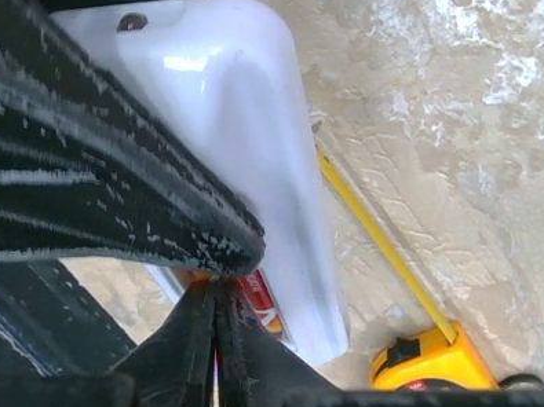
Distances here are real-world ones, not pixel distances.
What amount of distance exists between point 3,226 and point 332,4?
0.155 m

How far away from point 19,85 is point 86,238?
0.140 feet

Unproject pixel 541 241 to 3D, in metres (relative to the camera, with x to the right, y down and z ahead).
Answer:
(0.109, 0.015, 0.252)

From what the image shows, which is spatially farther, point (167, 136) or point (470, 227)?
point (470, 227)

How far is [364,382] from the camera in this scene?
0.299m

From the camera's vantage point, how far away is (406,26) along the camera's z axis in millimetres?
219

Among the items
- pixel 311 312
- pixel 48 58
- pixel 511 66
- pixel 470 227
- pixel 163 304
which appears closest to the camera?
pixel 48 58

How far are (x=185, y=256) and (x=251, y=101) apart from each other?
33mm

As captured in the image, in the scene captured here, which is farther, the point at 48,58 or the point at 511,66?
the point at 511,66

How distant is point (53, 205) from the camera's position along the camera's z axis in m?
0.101

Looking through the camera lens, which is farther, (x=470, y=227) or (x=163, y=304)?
(x=163, y=304)

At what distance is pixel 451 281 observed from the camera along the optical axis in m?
0.266

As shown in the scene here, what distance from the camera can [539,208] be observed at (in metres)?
0.245

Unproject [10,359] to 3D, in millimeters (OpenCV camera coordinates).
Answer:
(-147, 88, 326)

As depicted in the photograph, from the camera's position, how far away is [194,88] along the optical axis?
89 mm

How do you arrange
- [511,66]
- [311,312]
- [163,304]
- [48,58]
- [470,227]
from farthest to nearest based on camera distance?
[163,304] > [470,227] > [511,66] > [311,312] > [48,58]

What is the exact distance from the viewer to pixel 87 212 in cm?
10.2

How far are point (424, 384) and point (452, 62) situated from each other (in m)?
0.138

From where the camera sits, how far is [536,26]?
214mm

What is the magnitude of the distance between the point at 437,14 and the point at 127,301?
19.2cm

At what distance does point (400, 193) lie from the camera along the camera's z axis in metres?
0.250

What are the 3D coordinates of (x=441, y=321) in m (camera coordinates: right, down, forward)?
(0.070, 0.049, 0.259)

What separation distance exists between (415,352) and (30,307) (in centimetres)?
19.4
